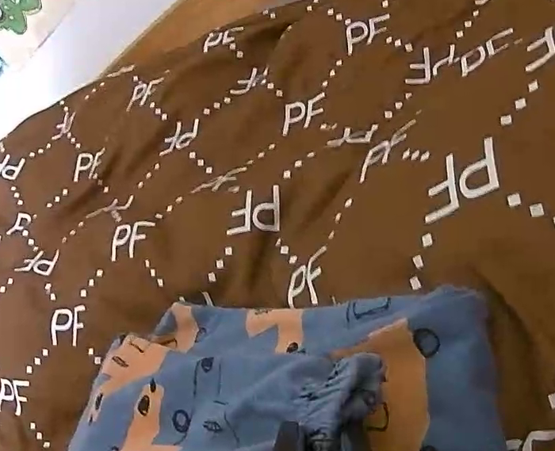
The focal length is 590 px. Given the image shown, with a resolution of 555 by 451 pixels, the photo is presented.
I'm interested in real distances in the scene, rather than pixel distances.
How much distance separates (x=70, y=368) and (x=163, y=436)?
0.624 ft

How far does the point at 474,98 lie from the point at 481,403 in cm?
13.4

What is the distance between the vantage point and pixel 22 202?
491 millimetres

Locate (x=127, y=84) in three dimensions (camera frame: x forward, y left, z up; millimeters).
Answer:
(503, 132, 126)

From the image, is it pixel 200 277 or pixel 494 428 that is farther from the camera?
pixel 200 277

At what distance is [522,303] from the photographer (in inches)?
6.84

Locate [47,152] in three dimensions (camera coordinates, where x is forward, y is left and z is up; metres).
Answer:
(0.513, 0.210, 0.070)

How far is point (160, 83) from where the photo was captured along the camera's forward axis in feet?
1.53

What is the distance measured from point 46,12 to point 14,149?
0.758 ft

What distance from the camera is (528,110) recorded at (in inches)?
8.08

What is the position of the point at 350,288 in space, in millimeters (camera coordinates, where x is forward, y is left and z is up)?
(243, -30, -26)

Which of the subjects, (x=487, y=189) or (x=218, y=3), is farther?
(x=218, y=3)

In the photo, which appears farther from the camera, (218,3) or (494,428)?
(218,3)

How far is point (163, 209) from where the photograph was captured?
39.4cm

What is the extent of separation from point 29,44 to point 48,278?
0.42m

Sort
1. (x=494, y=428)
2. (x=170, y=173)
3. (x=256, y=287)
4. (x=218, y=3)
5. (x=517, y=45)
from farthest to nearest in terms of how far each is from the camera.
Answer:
(x=218, y=3), (x=170, y=173), (x=256, y=287), (x=517, y=45), (x=494, y=428)

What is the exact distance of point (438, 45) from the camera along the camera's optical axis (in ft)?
1.17

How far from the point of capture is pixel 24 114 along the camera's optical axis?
776mm

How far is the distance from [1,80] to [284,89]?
0.53 metres

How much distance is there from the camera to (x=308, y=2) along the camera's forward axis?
46.2cm

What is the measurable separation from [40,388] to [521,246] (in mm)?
327

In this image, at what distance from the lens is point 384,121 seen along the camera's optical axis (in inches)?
13.52

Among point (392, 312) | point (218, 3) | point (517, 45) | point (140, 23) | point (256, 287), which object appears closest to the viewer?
point (392, 312)
